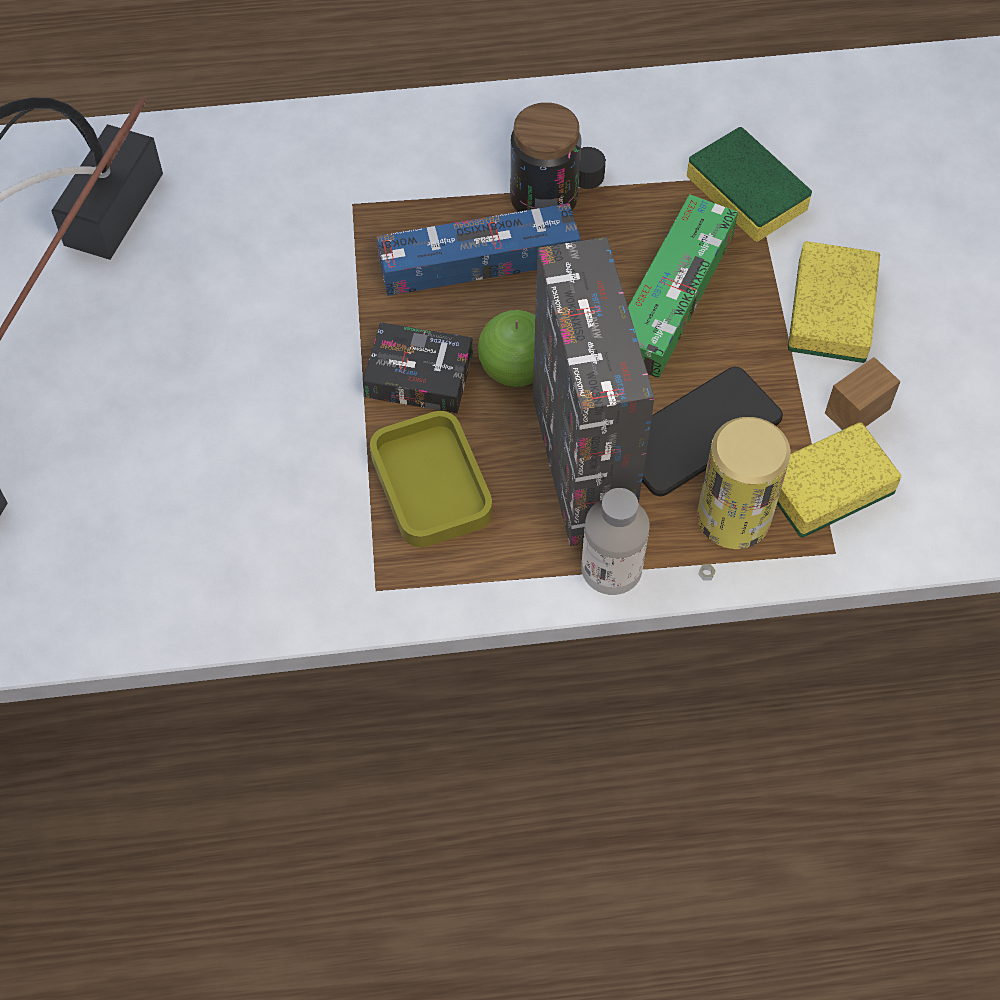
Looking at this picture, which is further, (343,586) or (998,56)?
(998,56)

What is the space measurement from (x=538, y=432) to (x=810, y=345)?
0.27 m

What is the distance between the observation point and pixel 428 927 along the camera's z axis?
81.79 inches

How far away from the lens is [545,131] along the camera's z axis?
156.3 cm

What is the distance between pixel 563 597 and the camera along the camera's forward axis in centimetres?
143.6

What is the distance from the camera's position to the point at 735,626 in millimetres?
2288

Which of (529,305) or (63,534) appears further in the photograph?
(529,305)

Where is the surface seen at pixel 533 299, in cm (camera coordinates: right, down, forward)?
(3.3, -19.5, 159.7)

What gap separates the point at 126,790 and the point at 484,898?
0.49m

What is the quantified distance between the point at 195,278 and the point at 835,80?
0.70 metres

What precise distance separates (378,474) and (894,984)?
102.8cm

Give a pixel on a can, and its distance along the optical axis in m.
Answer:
[742,482], 1.357 m

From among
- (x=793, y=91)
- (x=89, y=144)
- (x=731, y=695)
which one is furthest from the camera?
(x=731, y=695)

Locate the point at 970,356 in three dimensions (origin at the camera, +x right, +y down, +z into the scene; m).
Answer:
(0.448, -0.137, 1.565)

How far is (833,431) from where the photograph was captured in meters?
1.52

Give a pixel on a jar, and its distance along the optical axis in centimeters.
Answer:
[545, 157], 156.0 centimeters

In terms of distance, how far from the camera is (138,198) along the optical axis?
1.64 m

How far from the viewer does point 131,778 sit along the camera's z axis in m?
2.18

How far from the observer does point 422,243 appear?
5.194 ft
